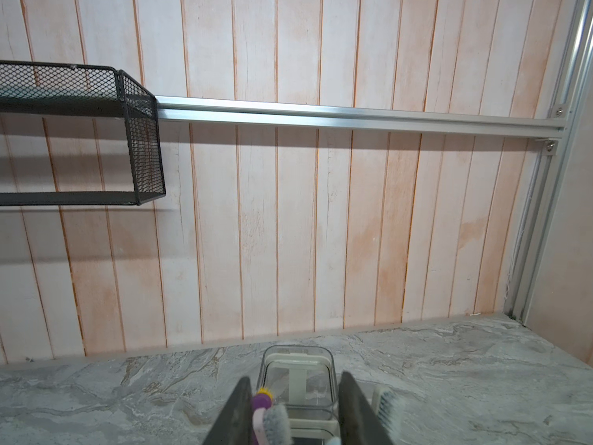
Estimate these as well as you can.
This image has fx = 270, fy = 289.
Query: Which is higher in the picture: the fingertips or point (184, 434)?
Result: The fingertips.
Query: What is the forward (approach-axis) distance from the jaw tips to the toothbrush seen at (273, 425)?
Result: 0.011 meters.
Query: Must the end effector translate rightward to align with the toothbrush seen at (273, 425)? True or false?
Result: False.
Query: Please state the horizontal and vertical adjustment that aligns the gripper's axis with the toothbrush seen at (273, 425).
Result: Left by 0.010 meters, down by 0.044 meters.
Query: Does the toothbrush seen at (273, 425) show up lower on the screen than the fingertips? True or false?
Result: True.
